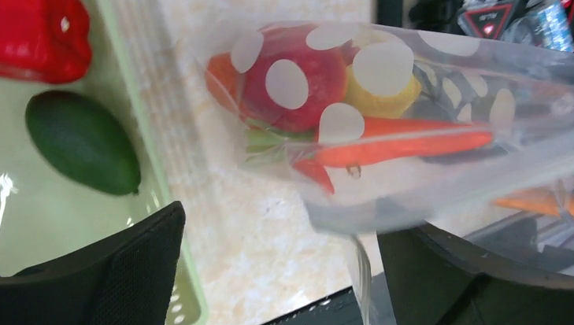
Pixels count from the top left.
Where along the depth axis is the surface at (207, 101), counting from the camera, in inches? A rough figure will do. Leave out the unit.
13
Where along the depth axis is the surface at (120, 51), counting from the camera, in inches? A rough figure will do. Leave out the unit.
9
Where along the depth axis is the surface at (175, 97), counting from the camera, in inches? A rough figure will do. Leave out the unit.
12
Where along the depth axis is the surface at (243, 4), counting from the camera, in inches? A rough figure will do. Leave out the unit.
13
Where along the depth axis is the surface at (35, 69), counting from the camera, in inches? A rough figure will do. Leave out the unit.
9
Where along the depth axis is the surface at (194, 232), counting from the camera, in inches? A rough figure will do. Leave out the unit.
13
